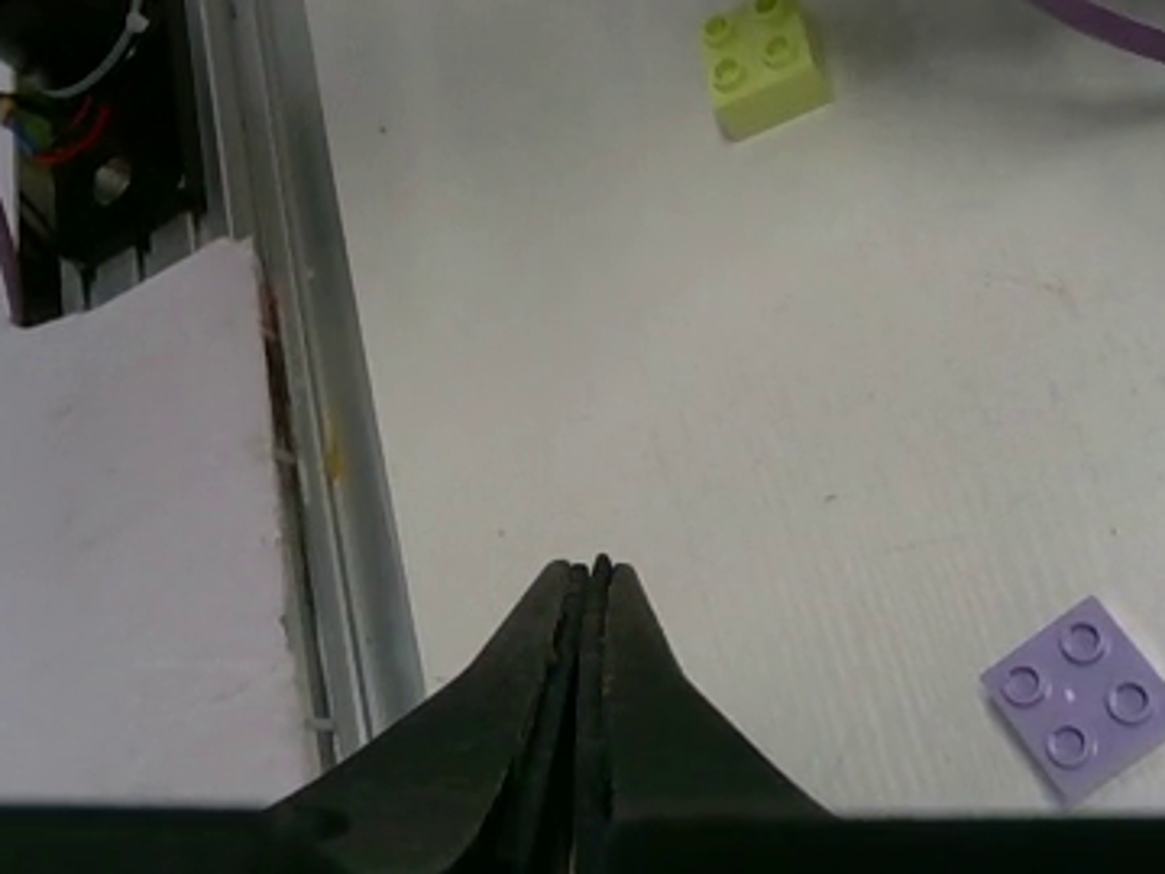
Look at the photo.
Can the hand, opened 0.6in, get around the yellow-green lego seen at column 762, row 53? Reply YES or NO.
NO

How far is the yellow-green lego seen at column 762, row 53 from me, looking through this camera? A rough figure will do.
14in

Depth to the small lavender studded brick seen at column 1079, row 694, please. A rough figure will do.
11in

